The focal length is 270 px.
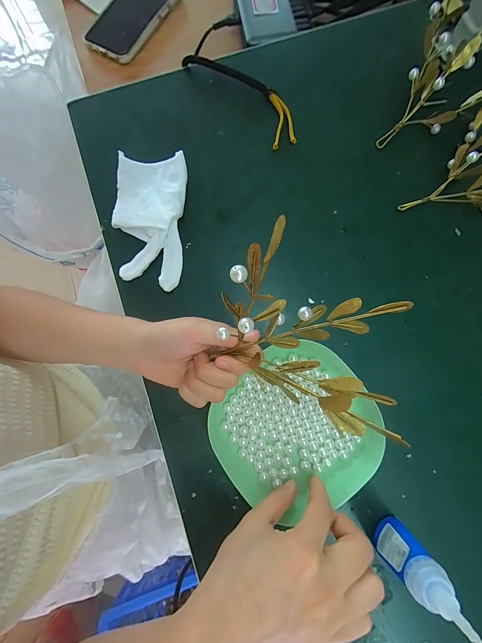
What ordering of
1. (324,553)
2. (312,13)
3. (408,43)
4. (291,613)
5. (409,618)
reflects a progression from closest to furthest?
(291,613) → (324,553) → (409,618) → (408,43) → (312,13)

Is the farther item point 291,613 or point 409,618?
point 409,618

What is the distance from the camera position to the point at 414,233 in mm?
309

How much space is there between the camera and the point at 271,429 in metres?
0.265

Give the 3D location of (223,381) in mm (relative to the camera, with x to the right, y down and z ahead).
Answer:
(-15, 49, 223)

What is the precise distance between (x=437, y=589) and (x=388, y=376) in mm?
162

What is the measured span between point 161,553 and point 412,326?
0.458 metres

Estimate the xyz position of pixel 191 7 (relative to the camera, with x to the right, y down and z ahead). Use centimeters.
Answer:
(-7.8, -49.8, 42.7)

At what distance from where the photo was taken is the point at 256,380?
27.1 centimetres

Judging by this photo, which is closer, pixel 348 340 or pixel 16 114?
pixel 348 340

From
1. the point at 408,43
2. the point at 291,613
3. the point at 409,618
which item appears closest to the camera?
the point at 291,613

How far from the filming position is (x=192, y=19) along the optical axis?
1.384 feet

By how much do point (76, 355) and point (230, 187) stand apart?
9.95 inches

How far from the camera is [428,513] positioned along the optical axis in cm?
25.8

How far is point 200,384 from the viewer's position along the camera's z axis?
0.738 ft

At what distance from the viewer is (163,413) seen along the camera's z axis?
0.908ft

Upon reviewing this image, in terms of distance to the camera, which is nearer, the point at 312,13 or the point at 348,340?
the point at 348,340

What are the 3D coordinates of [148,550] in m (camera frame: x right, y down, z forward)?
(-0.131, 0.324, 0.381)

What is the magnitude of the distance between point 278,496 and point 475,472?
20.1 centimetres

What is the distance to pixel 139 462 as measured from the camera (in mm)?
316

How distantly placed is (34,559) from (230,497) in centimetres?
18.9

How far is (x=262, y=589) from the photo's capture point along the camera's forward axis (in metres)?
0.167

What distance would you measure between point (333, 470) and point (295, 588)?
0.111m
